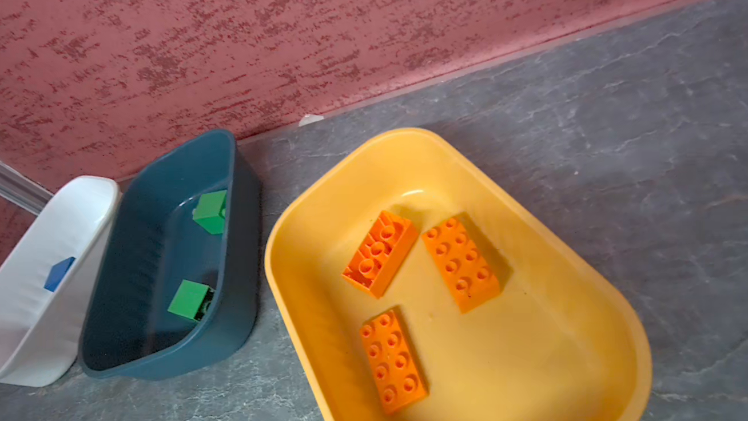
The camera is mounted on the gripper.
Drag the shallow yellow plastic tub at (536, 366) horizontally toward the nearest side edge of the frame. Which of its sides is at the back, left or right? left
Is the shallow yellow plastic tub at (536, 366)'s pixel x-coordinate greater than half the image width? yes
